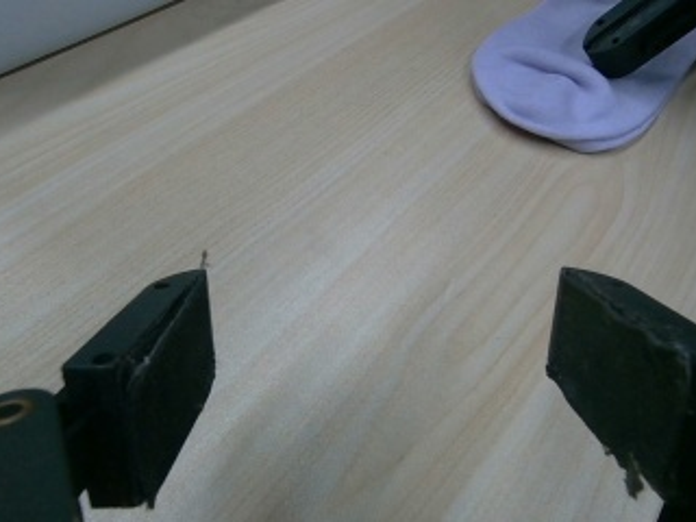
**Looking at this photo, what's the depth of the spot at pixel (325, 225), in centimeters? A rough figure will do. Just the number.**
17

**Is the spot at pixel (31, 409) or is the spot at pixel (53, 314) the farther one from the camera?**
spot at pixel (53, 314)

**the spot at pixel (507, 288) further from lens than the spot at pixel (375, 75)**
Nope

